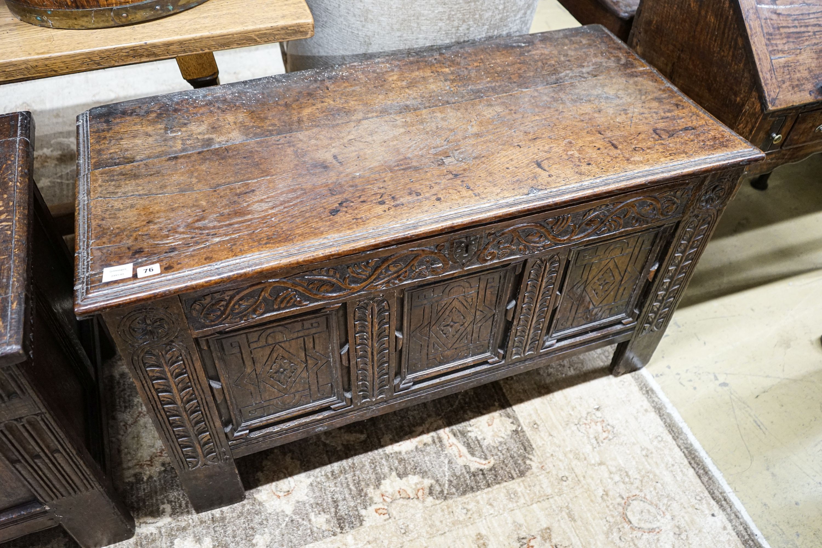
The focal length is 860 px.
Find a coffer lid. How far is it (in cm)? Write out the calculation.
Location: (371, 159)
Edges: (80, 208), (701, 109)
Apparent span = sqrt((701 - 80)**2 + (208 - 109)**2) = 629 px
True span ~ 111.1 cm
Distance = focal length * true span / apparent span = 860 * 111.1 / 629 = 151.9 cm
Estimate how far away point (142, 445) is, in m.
1.86
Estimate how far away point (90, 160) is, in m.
1.49
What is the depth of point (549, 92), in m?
1.67
